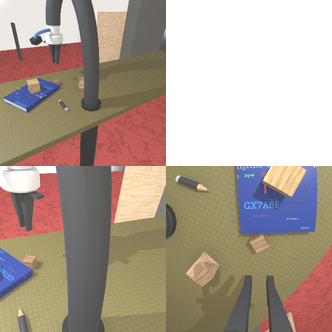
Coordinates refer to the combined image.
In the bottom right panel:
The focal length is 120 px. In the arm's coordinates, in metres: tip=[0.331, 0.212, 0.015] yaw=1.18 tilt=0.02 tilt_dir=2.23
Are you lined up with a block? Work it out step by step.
Block: pixel (259, 242)
Where the gripper would land: (258, 246)
Offset right in the image ≈ 0.001 m
Offset up in the image ≈ 0.009 m
Image right, in the arm's axes = (cos(yaw), sin(yaw)) = (cos(1.18), sin(1.18)) = (0.381, 0.925)
Image up, in the arm's axes = (-sin(yaw), cos(yaw)) = (-0.925, 0.381)
Move = offset right × image right + offset up × image up = 0.001 × (0.381, 0.925) + 0.009 × (-0.925, 0.381) = (-0.008, 0.004) m
New position = tip + move = (0.331, 0.212) + (-0.008, 0.004) = (0.323, 0.216) m
Length of the move = √((-0.008)² + 0.004²) = 0.009 m
Lined up (within 0.02 m)? 0.009 < 0.02, so yes
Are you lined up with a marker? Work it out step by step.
Marker: pixel (190, 183)
Where the gripper would land: (258, 246)
Offset right in the image ≈ -0.142 m
Offset up in the image ≈ 0.131 m
Image right, in the arm's axes = (cos(yaw), sin(yaw)) = (cos(1.18), sin(1.18)) = (0.381, 0.925)
Image up, in the arm's axes = (-sin(yaw), cos(yaw)) = (-0.925, 0.381)
Move = offset right × image right + offset up × image up = -0.142 × (0.381, 0.925) + 0.131 × (-0.925, 0.381) = (-0.175, -0.081) m
New position = tip + move = (0.331, 0.212) + (-0.175, -0.081) = (0.156, 0.131) m
Length of the move = √((-0.175)² + (-0.081)²) = 0.193 m
Lined up (within 0.02 m)? 0.193 ≥ 0.02, so no
